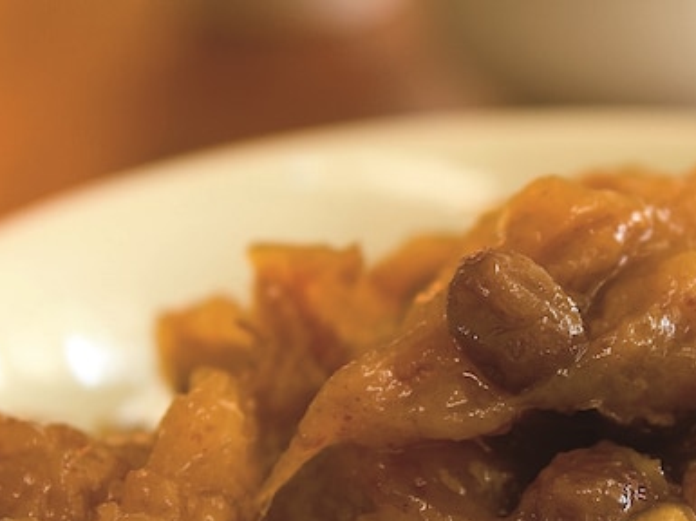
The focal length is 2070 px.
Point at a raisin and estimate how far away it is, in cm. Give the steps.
Location: (512, 319)
Edge pixels: (461, 261), (559, 369)
Size in pixels = √((559 − 461)² + (369 − 261)²) = 146 px
Real size ≈ 1.4 cm
Depth = focal length × real size / size in pixels = 2070 × 1.4 / 146 = 19.8 cm
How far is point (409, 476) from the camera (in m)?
0.211
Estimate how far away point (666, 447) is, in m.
0.216
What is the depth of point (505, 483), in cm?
21.4
